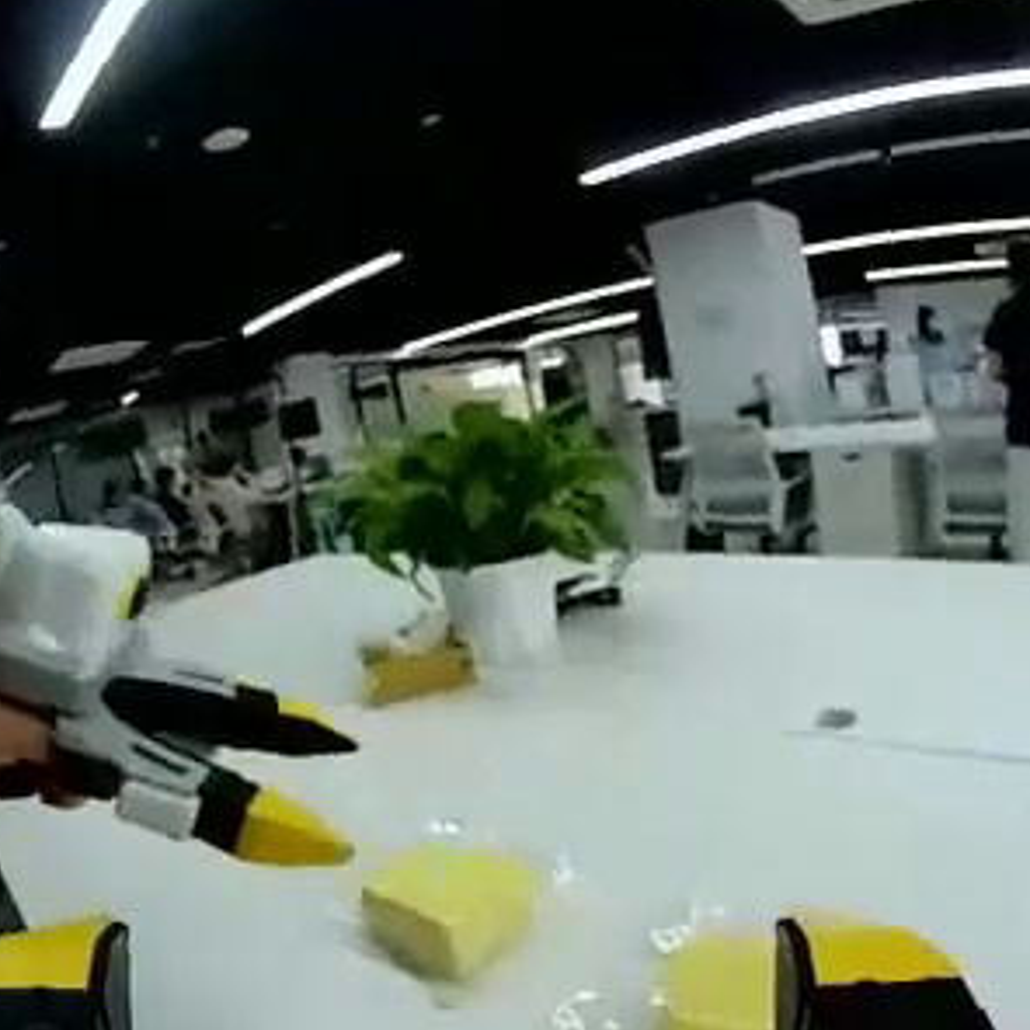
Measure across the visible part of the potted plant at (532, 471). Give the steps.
Actual size ≈ 27.3 cm
Edge pixels: (440, 576), (583, 414)
Size in pixels = √((583 - 440)² + (576 - 414)²) = 216 px
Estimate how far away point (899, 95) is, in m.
2.673
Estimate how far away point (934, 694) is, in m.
0.587
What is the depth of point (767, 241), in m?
4.645
